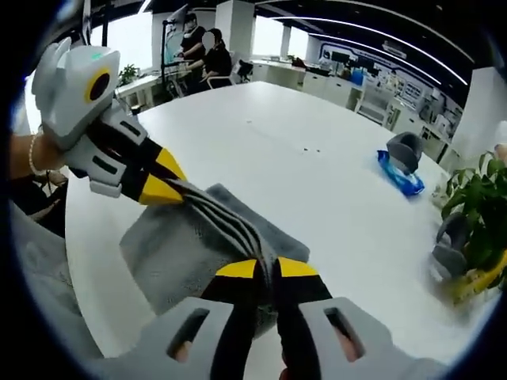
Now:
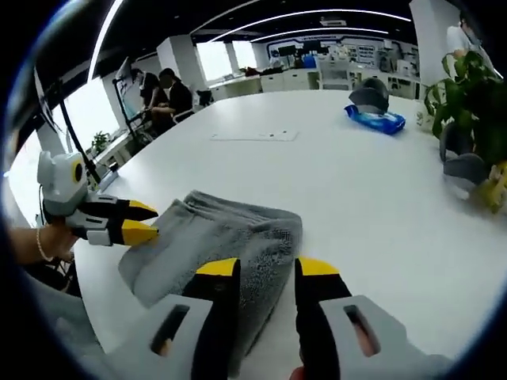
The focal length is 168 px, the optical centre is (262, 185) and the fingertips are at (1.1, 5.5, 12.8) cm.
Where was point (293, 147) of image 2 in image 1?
[317, 170]
